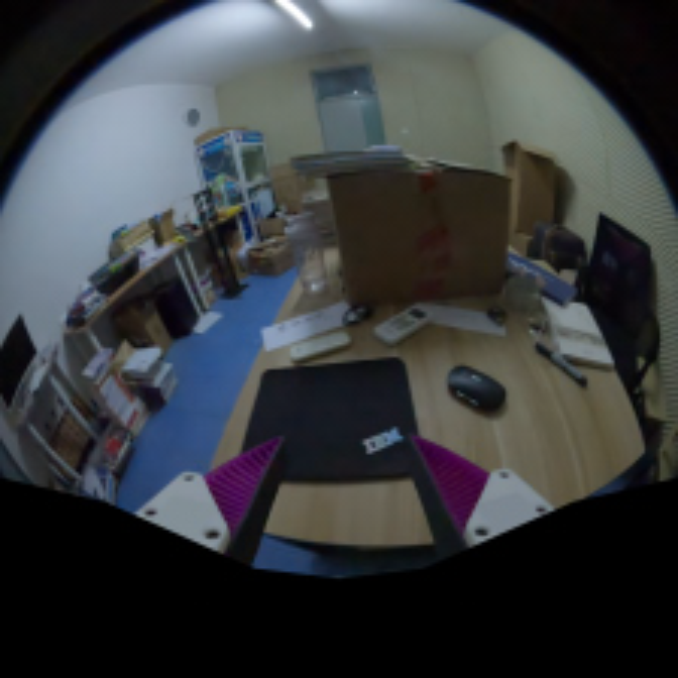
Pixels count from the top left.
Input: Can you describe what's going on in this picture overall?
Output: A gripper with two purple-ridged fingers reaches over a light wooden table holding a black mouse pad, a computer mouse, some papers and a big cardboard box. Behind it is a cluttered room with a blue floor, shelves and piles of boxes and papers along the left side.
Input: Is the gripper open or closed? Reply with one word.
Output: Open
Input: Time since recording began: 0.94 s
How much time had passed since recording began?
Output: 0.94 seconds had passed since recording began.
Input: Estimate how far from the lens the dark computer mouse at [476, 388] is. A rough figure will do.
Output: Approximately 35 centimetres.
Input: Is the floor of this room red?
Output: No, the floor is blue.
